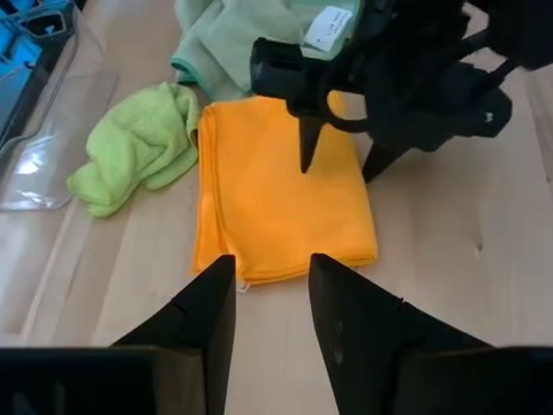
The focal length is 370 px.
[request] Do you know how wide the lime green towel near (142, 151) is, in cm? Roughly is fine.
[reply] 11 cm
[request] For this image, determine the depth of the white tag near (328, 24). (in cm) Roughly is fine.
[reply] 42 cm
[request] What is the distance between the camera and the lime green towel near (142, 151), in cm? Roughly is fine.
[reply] 41 cm
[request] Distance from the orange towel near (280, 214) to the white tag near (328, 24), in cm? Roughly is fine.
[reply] 24 cm
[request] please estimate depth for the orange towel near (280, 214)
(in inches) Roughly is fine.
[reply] 13 in
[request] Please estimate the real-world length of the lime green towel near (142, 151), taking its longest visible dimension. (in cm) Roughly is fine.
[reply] 18 cm
